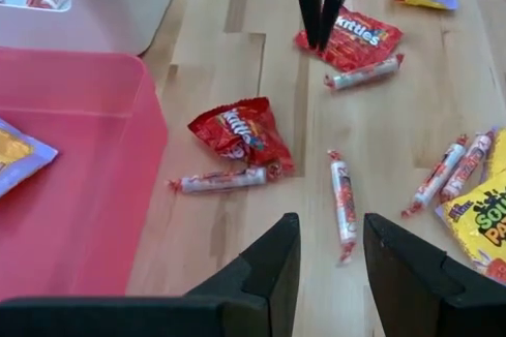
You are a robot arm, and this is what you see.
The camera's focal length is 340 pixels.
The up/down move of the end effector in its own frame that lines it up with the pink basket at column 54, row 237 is 7.6 cm down.
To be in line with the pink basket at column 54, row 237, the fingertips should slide 19.4 cm to the left.
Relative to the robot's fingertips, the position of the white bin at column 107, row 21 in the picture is higher.
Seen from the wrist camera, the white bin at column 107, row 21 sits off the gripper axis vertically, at 7.6 cm up.
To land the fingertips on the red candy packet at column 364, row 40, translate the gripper 4.9 cm to the right, 6.1 cm up and 25.0 cm forward.
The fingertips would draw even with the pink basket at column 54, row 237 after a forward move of 11.6 cm.
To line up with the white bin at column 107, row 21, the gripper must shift left.
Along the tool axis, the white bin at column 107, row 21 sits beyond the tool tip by 20.0 cm.
